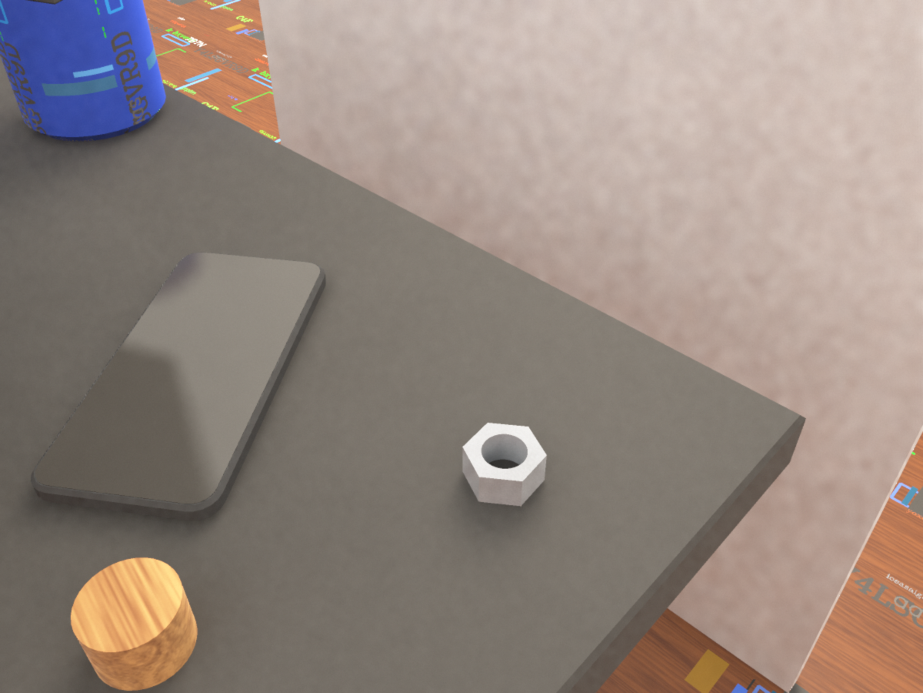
Comparing point [286, 583] with point [724, 162], the nearer to the camera is point [286, 583].
Comparing point [535, 466] with the cylinder at [134, 624], the nearer to the camera is the cylinder at [134, 624].
Comparing point [208, 498] with point [531, 136], the nearer to the camera is point [208, 498].
A straight line from the nut at [504, 448] to the cylinder at [134, 624] would be 14 cm long.
